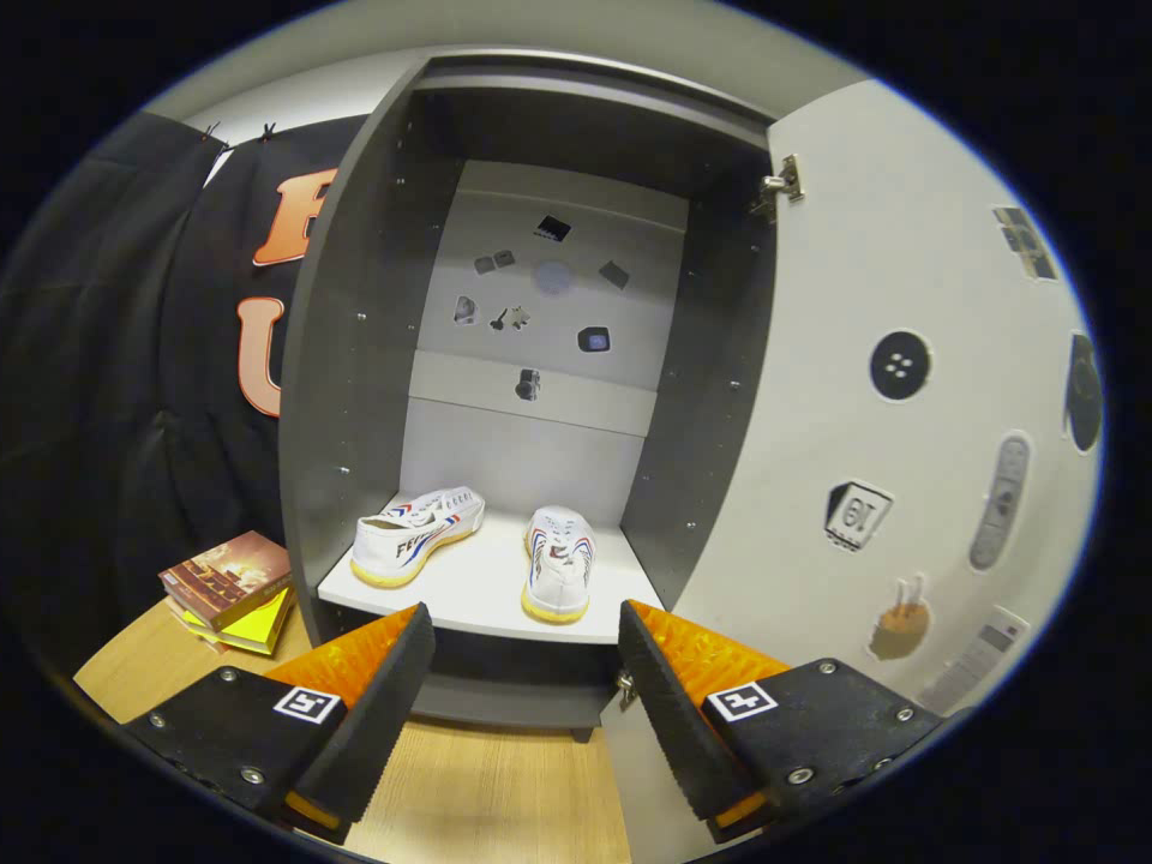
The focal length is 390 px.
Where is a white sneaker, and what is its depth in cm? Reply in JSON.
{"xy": [561, 538], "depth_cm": 41.7}
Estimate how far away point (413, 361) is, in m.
0.53
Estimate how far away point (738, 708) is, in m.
0.06
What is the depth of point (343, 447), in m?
0.35
